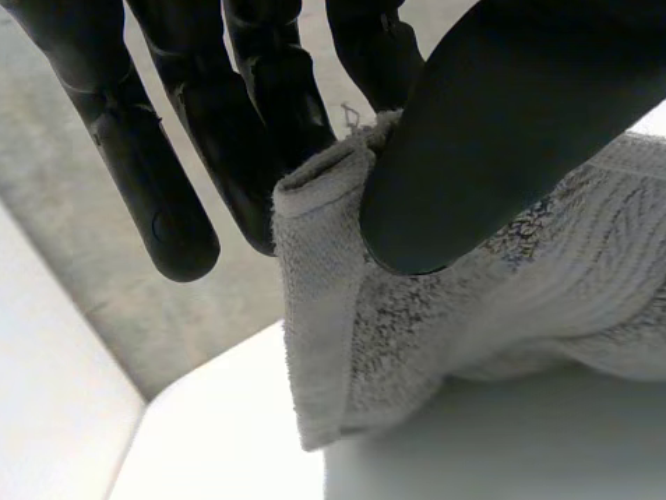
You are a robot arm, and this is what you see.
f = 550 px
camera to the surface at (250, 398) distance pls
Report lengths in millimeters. Around 563 mm
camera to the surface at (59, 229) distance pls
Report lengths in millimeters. Around 682 mm
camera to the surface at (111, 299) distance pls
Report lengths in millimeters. Around 706 mm
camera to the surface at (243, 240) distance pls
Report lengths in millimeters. Around 714 mm
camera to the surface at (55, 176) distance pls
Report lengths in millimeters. Around 670 mm
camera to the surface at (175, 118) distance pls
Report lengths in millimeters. Around 671 mm
